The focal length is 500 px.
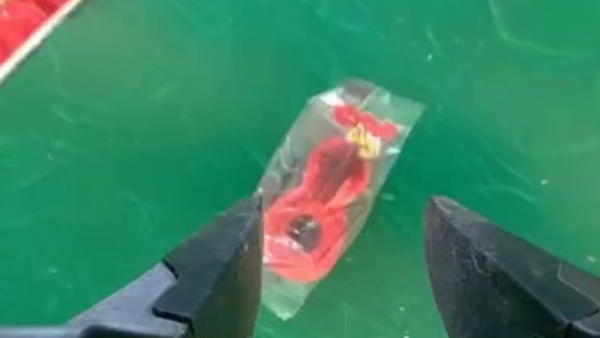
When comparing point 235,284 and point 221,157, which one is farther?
point 221,157

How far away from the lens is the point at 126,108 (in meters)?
0.154

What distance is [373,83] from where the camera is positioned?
0.147 m

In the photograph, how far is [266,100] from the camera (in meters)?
0.150

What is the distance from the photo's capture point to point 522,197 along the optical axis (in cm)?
14.7

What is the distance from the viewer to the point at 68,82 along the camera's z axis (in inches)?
6.09

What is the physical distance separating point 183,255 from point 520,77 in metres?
0.113

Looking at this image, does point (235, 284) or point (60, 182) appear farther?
point (60, 182)

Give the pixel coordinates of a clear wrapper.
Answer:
(319, 198)

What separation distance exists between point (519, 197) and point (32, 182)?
0.150 metres

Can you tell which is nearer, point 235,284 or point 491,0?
point 235,284

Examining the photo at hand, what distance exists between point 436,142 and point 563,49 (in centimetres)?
4.5

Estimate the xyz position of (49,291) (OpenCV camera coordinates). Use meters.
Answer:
(-0.080, 0.039, 0.164)

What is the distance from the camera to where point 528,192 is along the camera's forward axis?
0.483ft

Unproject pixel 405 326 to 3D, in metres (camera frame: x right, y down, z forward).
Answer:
(0.032, 0.048, 0.155)

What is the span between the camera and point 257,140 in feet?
0.499

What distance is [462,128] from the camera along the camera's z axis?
0.480 feet

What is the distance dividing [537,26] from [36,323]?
181mm
